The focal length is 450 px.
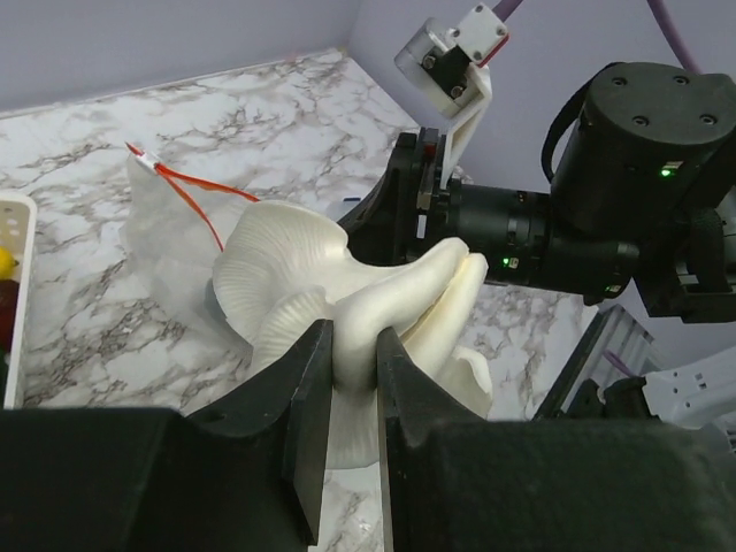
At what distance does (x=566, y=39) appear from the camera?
0.692m

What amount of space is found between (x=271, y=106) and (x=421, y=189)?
1.936 ft

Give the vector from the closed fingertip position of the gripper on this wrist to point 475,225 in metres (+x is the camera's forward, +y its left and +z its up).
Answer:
(0.096, -0.063, 0.049)

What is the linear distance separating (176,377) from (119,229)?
0.192 metres

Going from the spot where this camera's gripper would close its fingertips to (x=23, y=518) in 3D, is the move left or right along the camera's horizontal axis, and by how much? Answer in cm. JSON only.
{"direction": "left", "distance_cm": 1.6}

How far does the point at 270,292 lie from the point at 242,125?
569 millimetres

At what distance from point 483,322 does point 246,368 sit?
1.182 feet

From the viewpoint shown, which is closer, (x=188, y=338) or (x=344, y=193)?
(x=188, y=338)

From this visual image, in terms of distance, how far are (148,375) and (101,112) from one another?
0.370m

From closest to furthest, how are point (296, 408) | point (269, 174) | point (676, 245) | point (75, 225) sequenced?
point (296, 408)
point (676, 245)
point (75, 225)
point (269, 174)

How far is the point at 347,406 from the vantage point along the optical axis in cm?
13.8

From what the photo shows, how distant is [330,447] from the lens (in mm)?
146

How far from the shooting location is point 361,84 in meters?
0.874

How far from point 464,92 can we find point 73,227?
0.467 m

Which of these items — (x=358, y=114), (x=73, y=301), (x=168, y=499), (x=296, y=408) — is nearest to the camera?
(x=168, y=499)

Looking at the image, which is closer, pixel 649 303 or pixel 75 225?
pixel 649 303

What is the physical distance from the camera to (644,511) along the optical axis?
29 mm

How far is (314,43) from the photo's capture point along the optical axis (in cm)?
85.5

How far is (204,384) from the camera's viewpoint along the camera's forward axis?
0.465 meters

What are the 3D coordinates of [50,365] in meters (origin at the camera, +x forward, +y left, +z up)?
(0.415, 0.300, -0.078)

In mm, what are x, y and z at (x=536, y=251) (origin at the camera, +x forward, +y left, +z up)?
(245, -90, 16)

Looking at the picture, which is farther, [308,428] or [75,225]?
[75,225]

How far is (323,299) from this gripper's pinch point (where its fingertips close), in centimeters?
1.7

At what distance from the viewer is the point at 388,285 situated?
5.74 inches

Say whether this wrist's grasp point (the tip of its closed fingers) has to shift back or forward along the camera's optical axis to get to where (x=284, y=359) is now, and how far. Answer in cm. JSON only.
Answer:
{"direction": "back", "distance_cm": 4.1}

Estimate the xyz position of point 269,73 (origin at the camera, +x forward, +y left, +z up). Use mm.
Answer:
(774, 176, 361)

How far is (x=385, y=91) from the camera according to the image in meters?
0.906
